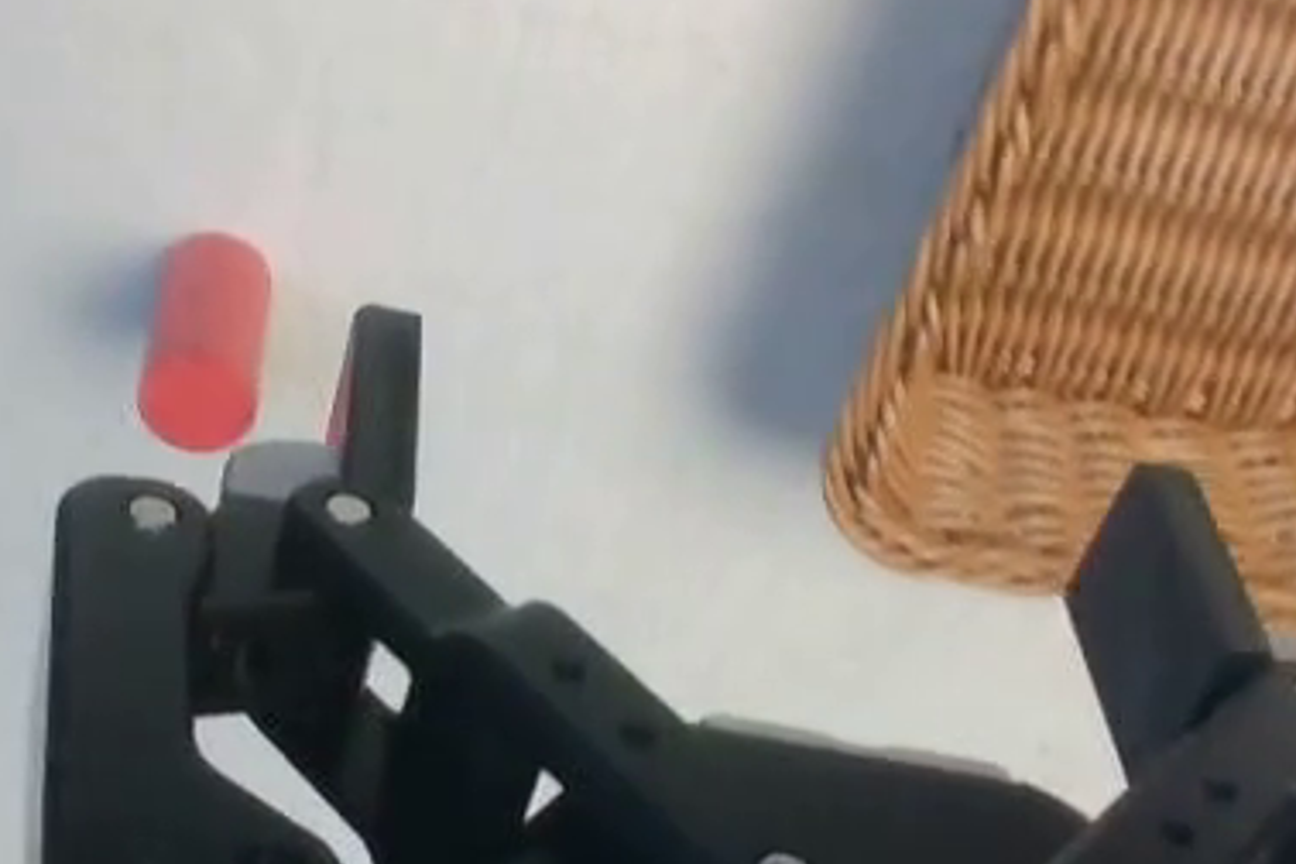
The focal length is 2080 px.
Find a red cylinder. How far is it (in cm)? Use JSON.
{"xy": [217, 279], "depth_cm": 52.3}
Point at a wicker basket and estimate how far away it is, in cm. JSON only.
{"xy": [1239, 241], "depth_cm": 52.7}
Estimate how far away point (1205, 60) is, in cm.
49.7
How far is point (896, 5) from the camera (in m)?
0.501
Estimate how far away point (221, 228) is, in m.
0.541
